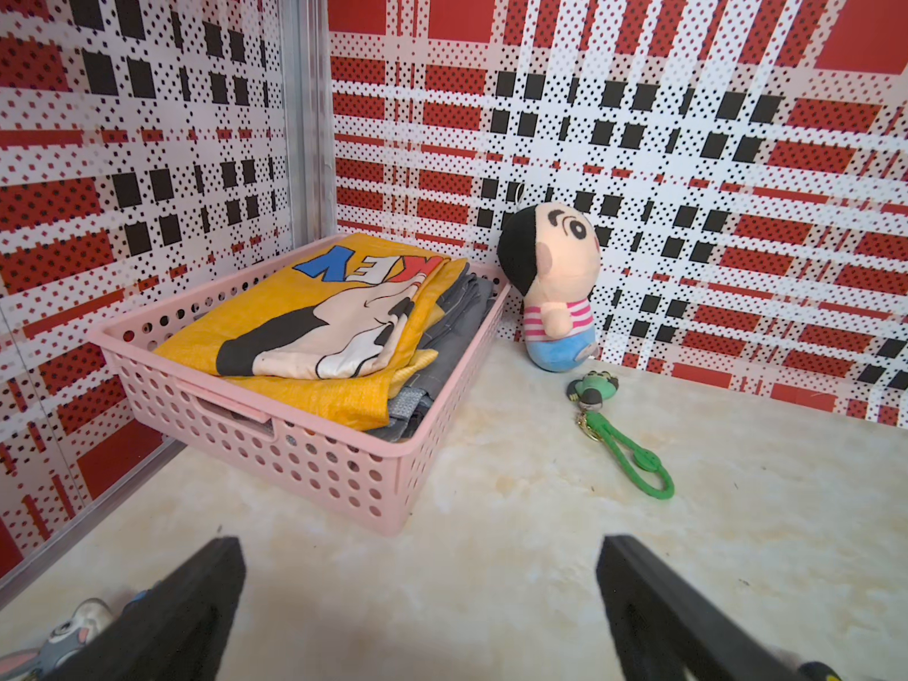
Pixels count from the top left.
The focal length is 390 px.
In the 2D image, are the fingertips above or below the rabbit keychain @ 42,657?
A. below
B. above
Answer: B. above
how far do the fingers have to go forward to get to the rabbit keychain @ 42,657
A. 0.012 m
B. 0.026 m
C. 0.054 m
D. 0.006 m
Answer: B. 0.026 m
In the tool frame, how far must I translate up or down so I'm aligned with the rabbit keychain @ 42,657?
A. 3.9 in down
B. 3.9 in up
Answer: A. 3.9 in down
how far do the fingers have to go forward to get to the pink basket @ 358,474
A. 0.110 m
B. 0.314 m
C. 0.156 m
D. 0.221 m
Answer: A. 0.110 m
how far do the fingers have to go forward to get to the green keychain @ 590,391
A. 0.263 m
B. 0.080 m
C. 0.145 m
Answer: A. 0.263 m
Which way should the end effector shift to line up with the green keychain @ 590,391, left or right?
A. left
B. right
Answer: B. right
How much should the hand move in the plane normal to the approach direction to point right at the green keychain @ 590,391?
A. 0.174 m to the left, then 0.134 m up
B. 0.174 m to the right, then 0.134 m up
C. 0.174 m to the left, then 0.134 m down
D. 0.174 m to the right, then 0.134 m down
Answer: D. 0.174 m to the right, then 0.134 m down
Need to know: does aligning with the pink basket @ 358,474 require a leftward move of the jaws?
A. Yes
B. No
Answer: A. Yes
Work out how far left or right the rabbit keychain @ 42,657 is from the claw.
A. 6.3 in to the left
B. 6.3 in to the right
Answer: A. 6.3 in to the left
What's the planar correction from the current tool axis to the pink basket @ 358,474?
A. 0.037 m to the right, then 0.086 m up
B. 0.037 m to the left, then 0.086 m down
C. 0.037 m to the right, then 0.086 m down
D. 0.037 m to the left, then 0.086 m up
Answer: B. 0.037 m to the left, then 0.086 m down
